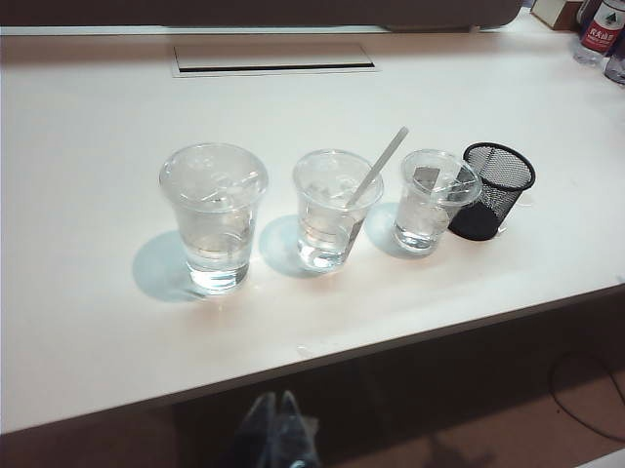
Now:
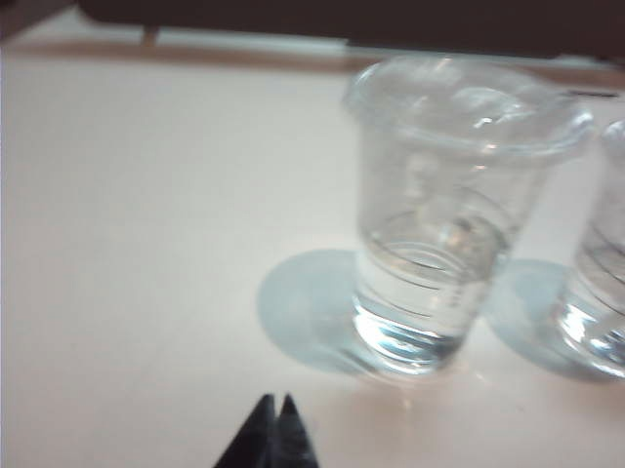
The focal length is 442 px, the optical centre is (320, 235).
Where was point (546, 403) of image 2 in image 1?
[287, 293]
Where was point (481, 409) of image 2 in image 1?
[257, 303]
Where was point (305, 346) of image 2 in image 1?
[164, 292]
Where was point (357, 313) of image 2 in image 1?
[191, 270]
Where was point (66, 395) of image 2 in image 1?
[38, 344]
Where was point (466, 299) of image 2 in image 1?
[234, 259]
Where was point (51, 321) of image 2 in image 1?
[8, 309]
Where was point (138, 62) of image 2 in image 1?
out of view
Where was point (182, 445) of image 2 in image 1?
[109, 352]
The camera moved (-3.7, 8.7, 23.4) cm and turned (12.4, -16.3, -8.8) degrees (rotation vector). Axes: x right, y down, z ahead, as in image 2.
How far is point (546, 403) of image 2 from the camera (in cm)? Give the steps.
Match in image 1: (287, 293)
Lens distortion: small
With the camera's turn undone = (287, 293) rotated by (-12.4, 16.3, 8.8) degrees = (399, 401)
Shift in x = 399 - 546 = -147 px
Pixels from centre = 399 - 320 = 79 px
Depth = (focal length · move right - pixels from centre · move ahead) / shift = (442 · (-3.7) - 79 · 23.4) / (-147) = (-1635.4 - 1848.6) / (-147) = -3484 / (-147) = 23.7 cm
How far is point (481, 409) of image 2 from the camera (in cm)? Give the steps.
Match in image 1: (257, 303)
Lens distortion: small
With the camera's turn undone = (257, 303) rotated by (-12.4, 16.3, 8.8) degrees = (366, 404)
Shift in x = 366 - 481 = -115 px
Pixels from centre = 366 - 320 = 46 px
Depth = (focal length · move right - pixels from centre · move ahead) / shift = (442 · (-3.7) - 46 · 23.4) / (-115) = (-1635.4 - 1076.4) / (-115) = -2711.8 / (-115) = 23.6 cm
